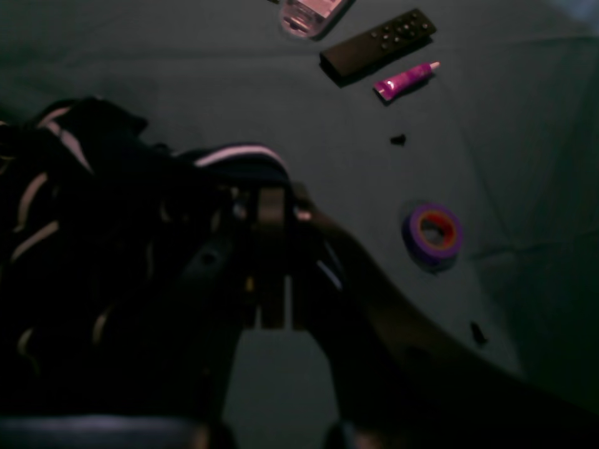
[request] i need the depth for the black remote seen at [378, 42]
[centimeters] No need to be exact. Spell it out.
[reply] Thirty-eight centimetres.
[request] Pick the farther one: the purple tape roll seen at [434, 232] or the purple tube seen at [404, 79].
[reply] The purple tube.
[request] Is pixel [100, 93] nearer than 20 centimetres to the camera or not?
[reply] Nope.
[request] What is the distance between the camera and pixel [525, 246], in centimeters? No need to be exact. Spell it out.
[reply] Thirty-four centimetres.
